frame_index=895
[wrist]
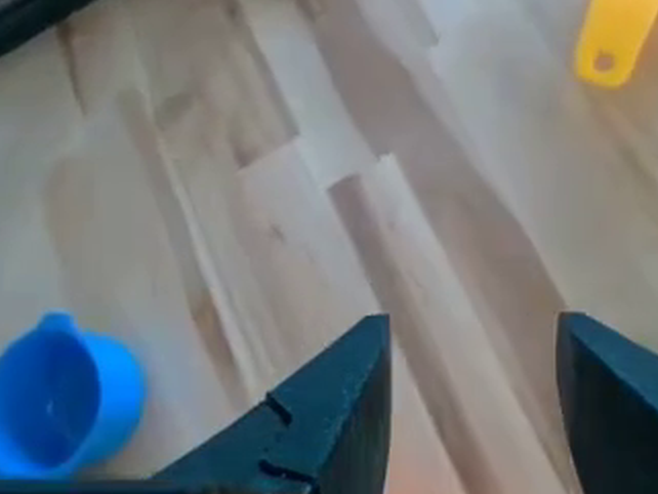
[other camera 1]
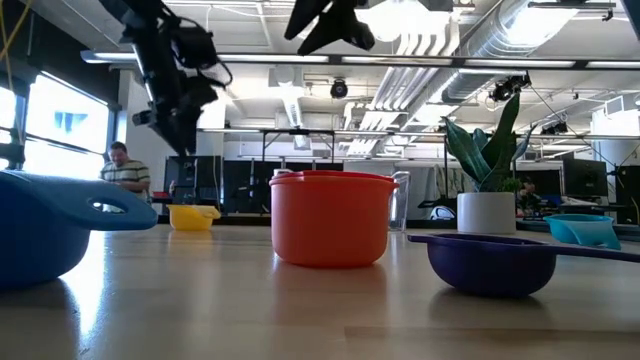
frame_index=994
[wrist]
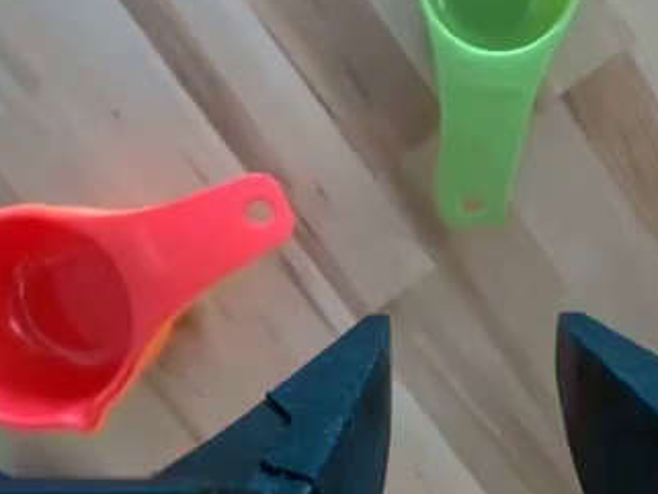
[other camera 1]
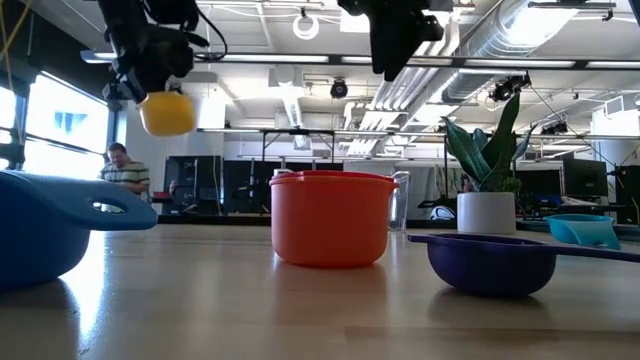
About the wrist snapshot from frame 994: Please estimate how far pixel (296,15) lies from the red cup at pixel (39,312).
Around 6.7 in.

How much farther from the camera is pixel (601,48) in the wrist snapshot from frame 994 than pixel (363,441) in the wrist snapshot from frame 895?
8.0 in.

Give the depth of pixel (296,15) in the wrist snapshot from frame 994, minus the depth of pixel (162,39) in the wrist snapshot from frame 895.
-6.7 in.

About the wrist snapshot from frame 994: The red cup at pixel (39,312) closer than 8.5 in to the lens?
No.

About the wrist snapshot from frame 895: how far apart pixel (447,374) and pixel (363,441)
Around 10.8 in.

